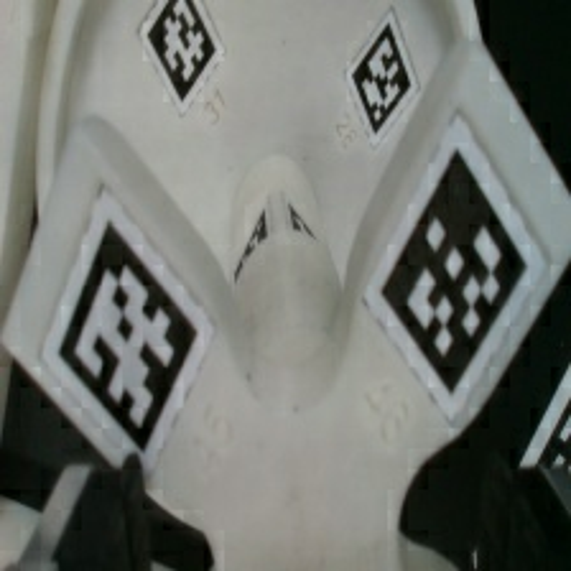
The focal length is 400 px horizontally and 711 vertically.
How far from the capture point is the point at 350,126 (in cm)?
19.0

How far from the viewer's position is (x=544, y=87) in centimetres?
19.9

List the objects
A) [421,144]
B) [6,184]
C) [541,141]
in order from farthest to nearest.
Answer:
[541,141] > [6,184] > [421,144]

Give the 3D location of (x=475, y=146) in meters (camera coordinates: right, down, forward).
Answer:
(0.034, -0.014, 0.073)

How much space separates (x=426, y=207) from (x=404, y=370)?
20 mm

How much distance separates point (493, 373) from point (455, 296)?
0.044 ft

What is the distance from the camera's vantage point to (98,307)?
0.084 metres

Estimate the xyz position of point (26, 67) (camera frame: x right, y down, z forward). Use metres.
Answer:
(-0.094, -0.043, 0.144)

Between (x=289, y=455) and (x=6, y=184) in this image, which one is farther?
(x=6, y=184)

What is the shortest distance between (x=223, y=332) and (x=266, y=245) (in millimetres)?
52

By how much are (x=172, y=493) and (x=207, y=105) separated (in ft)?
0.378

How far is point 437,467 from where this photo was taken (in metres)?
0.252

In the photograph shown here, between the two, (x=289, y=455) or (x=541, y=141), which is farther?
(x=541, y=141)

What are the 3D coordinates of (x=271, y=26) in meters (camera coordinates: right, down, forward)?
(-0.008, -0.062, 0.175)

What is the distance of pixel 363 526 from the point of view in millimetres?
89

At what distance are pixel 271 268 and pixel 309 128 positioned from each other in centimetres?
7.5

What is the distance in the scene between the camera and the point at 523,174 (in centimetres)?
7.4

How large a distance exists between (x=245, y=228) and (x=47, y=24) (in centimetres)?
8.4

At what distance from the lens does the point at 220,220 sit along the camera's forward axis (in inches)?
7.67

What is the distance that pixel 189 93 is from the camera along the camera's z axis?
0.583ft

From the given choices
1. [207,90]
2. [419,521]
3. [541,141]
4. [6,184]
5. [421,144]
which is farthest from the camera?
[419,521]

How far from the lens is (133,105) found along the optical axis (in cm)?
17.6

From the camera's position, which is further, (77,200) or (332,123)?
(332,123)
